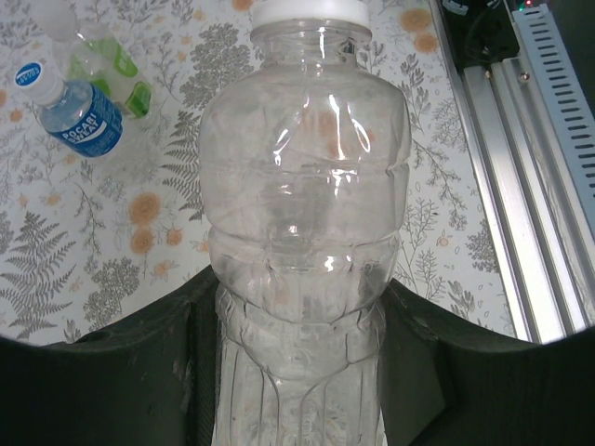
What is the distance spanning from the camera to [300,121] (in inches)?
3.52

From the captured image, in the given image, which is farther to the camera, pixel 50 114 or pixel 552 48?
pixel 552 48

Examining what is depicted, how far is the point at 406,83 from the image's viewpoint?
42.8cm

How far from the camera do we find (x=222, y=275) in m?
0.103

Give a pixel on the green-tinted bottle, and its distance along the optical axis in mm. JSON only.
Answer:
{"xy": [112, 70], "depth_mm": 384}

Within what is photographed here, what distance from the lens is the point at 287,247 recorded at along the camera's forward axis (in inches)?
3.56

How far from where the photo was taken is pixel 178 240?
1.340 feet

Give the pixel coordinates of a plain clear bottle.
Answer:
[302,186]

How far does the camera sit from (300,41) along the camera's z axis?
89 millimetres

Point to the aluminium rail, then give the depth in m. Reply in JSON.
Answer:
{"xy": [521, 186], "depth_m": 0.367}

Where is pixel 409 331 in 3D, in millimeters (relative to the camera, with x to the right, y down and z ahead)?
(25, 24, 80)

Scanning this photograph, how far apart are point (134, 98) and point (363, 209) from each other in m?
0.415

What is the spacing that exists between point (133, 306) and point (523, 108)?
18.75 inches

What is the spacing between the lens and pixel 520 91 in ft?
1.317

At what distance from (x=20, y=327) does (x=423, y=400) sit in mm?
478

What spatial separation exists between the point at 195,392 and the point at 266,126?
7.3 centimetres

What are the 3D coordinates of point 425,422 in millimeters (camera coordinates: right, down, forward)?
(26, 39, 70)

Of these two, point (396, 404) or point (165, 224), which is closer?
point (396, 404)

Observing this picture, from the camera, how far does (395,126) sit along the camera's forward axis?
0.098 m

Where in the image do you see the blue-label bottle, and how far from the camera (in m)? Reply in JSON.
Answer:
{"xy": [79, 116], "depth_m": 0.334}

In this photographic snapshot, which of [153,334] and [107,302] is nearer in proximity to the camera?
[153,334]
